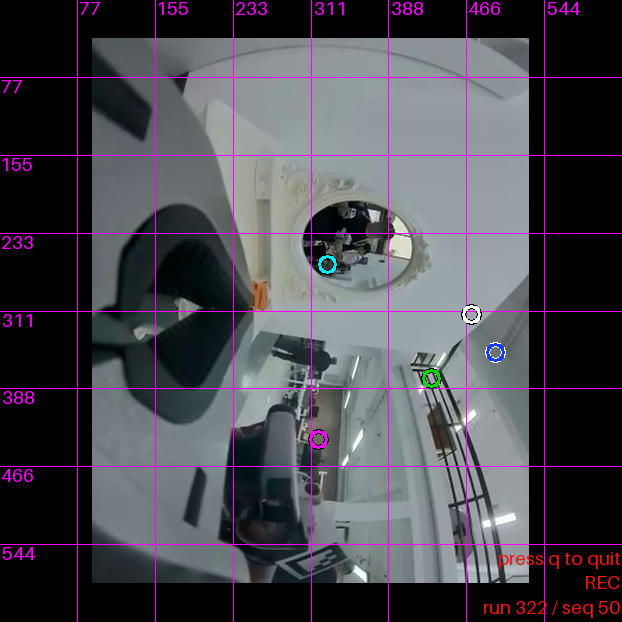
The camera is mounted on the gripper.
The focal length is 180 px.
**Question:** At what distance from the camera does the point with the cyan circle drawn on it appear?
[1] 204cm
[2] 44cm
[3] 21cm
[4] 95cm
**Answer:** 4

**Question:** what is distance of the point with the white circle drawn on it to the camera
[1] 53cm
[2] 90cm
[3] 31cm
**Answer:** 2

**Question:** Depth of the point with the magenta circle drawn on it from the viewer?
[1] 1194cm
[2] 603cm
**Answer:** 2

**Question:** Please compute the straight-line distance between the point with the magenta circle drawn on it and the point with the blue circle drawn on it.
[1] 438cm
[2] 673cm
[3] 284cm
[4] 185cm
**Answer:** 2

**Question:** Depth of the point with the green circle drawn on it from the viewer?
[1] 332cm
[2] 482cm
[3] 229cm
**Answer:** 1

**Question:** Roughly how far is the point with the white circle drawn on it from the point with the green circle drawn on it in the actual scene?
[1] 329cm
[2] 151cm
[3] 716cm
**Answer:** 1

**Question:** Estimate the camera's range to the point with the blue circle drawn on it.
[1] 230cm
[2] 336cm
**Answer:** 2

